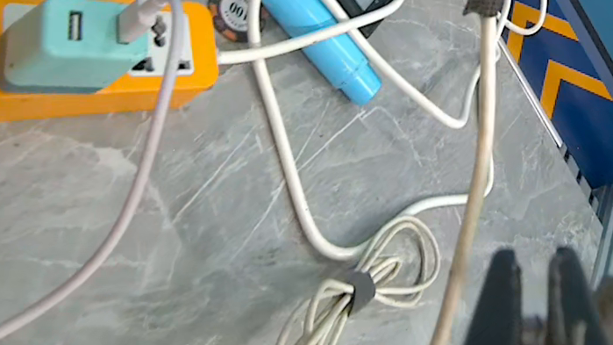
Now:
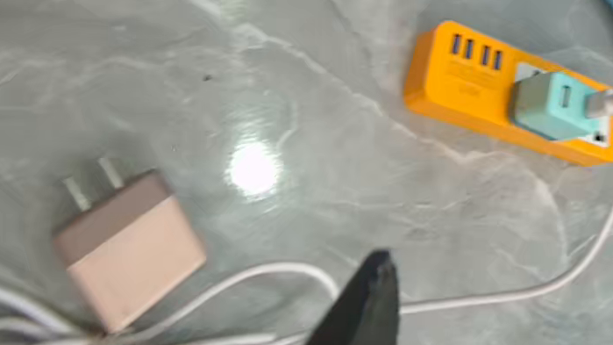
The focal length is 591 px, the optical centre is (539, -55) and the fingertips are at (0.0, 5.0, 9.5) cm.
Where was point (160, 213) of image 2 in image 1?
out of view
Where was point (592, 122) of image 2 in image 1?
[133, 47]
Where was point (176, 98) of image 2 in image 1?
out of view
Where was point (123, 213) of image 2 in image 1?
out of view
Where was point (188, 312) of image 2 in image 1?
out of view
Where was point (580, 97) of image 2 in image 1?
[103, 22]
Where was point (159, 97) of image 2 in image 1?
out of view
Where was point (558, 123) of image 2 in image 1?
[77, 64]
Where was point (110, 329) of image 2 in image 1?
out of view
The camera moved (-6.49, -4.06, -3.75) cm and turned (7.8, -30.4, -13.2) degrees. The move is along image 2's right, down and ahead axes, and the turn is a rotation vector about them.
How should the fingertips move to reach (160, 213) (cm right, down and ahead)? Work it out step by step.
In image 1: out of view, so can't triangulate
Depth ~ 25.2 cm
Right of the camera ~ -16.1 cm
Down from the camera ~ 10.7 cm
Offset = (right, down, depth) - fingertips = (-16.1, 10.7, 25.2) - (0.0, 5.0, 9.5) = (-16.1, 5.7, 15.7) cm
Between the fingers? no
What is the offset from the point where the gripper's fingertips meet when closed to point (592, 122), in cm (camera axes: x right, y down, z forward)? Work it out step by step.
In image 1: (133, 47)
Lens distortion: small
Without the rotation = (133, 47) rotated by (-7.8, 30.4, 13.2) degrees = (473, 58)
Parallax in x = 473 - 592 = -119 px
Pixels from centre = 473 - 539 = -66 px
Depth = (focal length * move right - pixels from centre * move ahead) / parallax = (591 * (-6.49) - (-66) * (-3.75)) / (-119) = (-3835.59 - 247.5) / (-119) = -4083.09 / (-119) = 34.3 cm
Right of the camera ~ 3.1 cm
Down from the camera ~ 9.7 cm
Offset = (right, down, depth) - fingertips = (3.1, 9.7, 34.3) - (0.0, 5.0, 9.5) = (3.1, 4.7, 24.8) cm
Between the fingers? no
